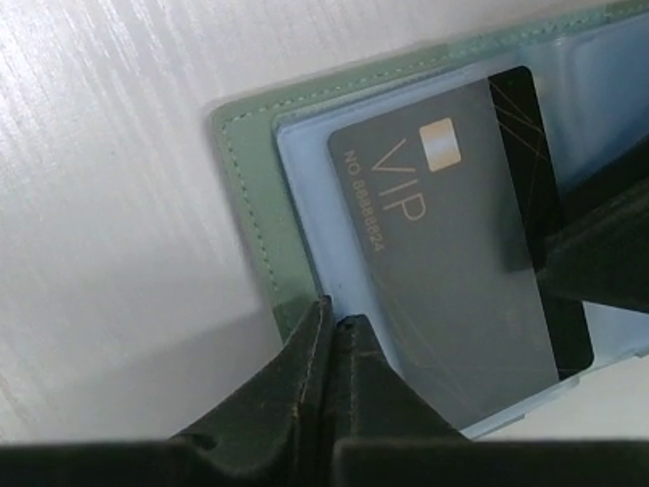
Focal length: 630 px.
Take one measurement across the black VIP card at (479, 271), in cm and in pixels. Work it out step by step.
True size ≈ 8.4 cm
Endpoints: (426, 101), (520, 399)
Size in pixels = √((520 − 426)² + (399 − 101)²) = 312 px
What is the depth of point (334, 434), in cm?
7.9
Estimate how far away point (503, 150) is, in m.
0.156
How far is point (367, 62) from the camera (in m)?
0.148
